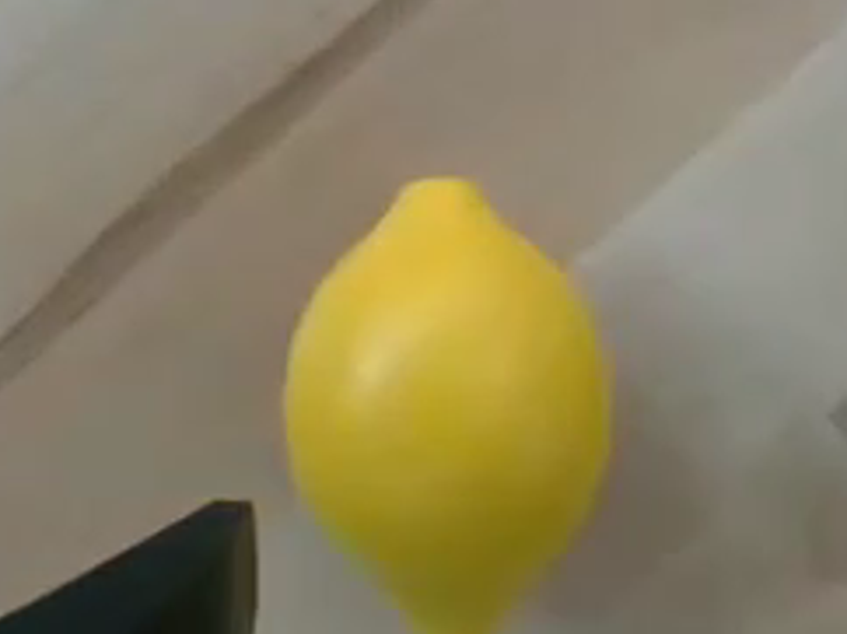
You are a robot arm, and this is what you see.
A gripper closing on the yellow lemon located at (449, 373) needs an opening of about 4.6 cm.
